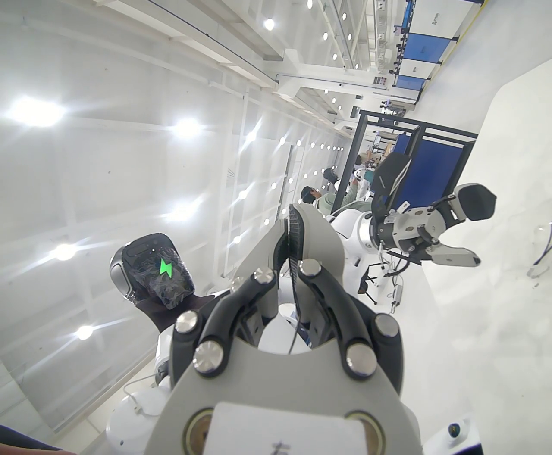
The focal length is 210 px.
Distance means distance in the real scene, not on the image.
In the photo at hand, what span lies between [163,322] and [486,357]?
0.703 m

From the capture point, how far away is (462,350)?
0.377 m

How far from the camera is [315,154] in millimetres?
7143

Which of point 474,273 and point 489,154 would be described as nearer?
point 474,273

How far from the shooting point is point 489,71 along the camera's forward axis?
230.0cm

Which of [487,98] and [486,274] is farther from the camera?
[487,98]

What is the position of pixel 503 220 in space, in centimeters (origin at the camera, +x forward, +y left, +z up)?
(39.2, -43.0, -0.9)

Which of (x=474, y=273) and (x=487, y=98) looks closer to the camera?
(x=474, y=273)

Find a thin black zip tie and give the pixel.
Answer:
(297, 329)

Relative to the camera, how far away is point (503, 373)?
268 mm

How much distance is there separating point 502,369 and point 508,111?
57.0cm

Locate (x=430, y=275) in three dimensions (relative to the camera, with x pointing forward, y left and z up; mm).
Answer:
(624, -443, -180)

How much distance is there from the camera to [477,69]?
8.837 feet

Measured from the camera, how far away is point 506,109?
48.6cm

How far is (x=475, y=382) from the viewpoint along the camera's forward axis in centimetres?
31.4

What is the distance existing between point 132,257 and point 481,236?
85.0 cm

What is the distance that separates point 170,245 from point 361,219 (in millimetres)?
565

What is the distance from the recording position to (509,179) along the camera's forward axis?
1.354 ft
